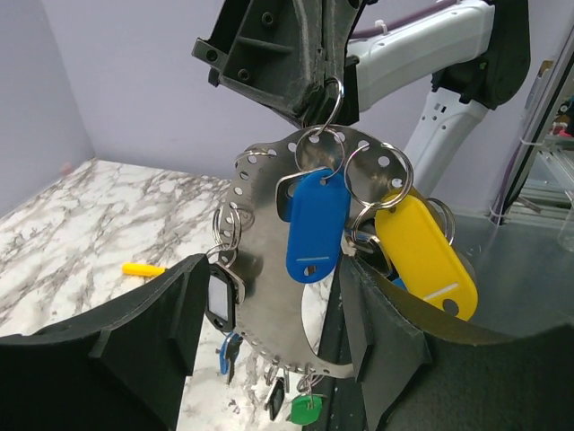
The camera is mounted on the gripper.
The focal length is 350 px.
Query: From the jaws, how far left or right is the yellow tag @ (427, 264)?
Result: About 5.3cm to the right.
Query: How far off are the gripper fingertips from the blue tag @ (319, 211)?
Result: roughly 3.5cm
